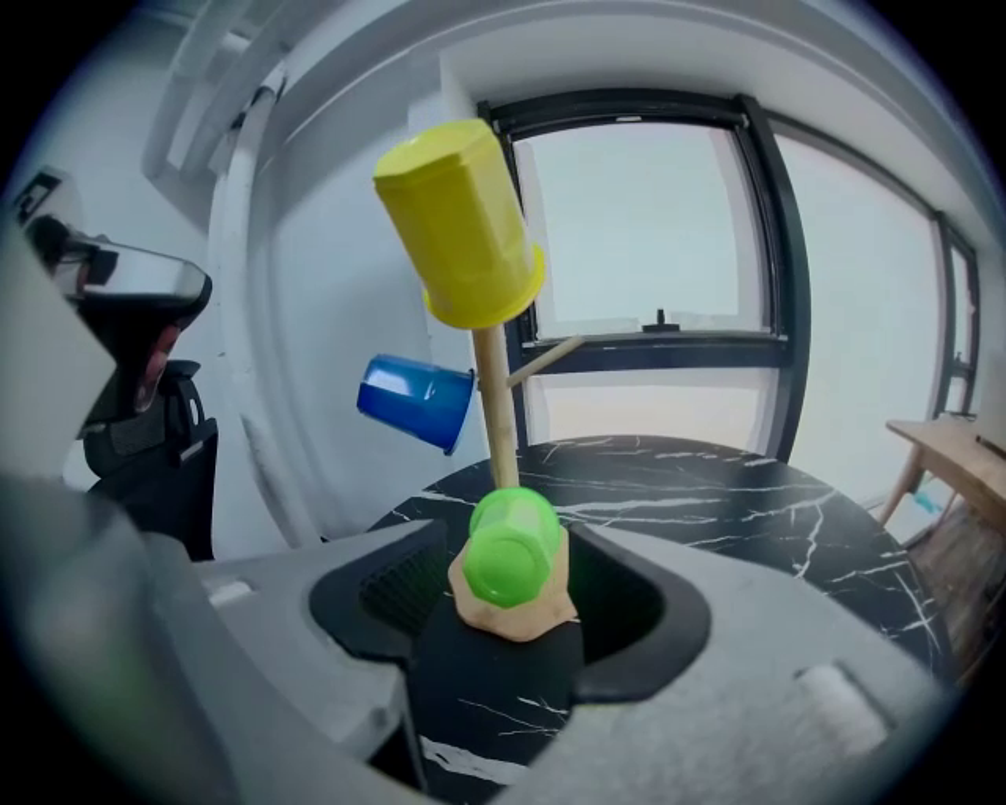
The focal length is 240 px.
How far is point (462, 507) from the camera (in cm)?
37.0
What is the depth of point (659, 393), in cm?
69.2
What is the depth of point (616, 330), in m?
0.70
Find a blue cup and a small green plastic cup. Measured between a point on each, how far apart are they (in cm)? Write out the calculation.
Blue cup: pixel (425, 401), depth ≈ 15.2 cm
Small green plastic cup: pixel (514, 529), depth ≈ 8.5 cm
Difference in the image plane ≈ 7.5 cm
Depth difference = 15.2 − 8.5 = 6.7 cm
Straight-line distance = √(difference in the image plane² + depth difference²) = √(7.5² + 6.7²) = 10.1 cm
